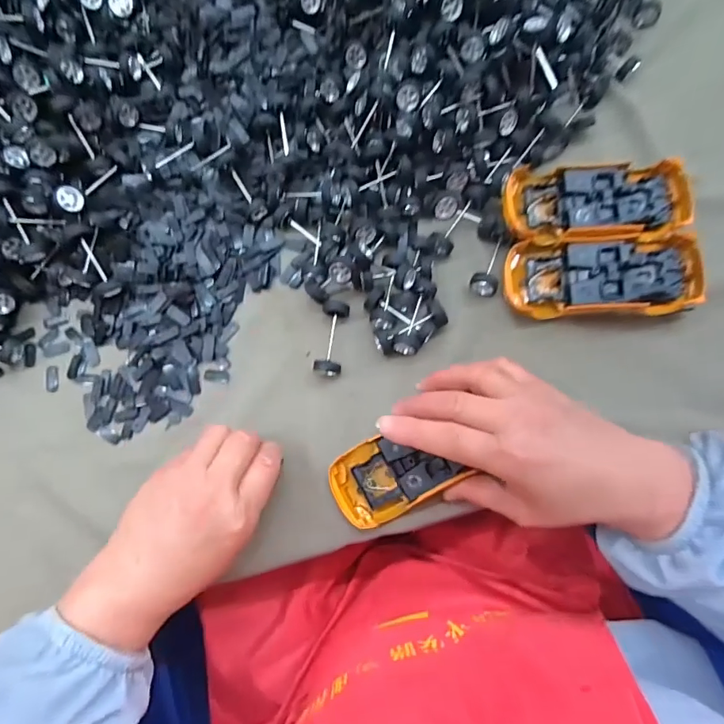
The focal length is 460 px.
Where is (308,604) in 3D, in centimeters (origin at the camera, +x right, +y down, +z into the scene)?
(-4.6, 20.9, 39.8)

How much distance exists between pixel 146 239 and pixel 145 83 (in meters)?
0.131

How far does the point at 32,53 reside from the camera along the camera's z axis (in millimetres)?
349

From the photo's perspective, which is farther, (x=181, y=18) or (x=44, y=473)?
(x=181, y=18)

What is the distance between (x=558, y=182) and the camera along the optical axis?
1.114 feet

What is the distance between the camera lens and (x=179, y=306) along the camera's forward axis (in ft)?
1.141

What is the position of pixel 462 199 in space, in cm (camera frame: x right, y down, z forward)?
(7.7, -12.4, 35.3)

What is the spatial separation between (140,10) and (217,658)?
1.806 ft

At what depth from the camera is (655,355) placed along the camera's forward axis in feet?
1.125

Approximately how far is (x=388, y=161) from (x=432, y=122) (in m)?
0.041

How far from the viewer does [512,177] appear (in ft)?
1.094

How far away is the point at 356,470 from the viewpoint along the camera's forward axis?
320 millimetres

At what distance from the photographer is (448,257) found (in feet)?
1.171

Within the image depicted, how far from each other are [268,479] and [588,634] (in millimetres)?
207

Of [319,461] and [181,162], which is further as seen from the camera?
[181,162]

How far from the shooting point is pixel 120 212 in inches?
14.12

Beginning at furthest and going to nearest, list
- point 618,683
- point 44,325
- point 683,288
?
point 44,325
point 683,288
point 618,683

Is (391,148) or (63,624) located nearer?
(63,624)

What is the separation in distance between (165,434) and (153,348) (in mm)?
64

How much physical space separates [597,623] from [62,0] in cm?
57.5

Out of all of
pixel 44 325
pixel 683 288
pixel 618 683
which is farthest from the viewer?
pixel 44 325

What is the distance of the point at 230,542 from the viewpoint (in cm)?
26.3

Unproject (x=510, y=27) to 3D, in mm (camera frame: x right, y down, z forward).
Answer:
(102, -230, 318)
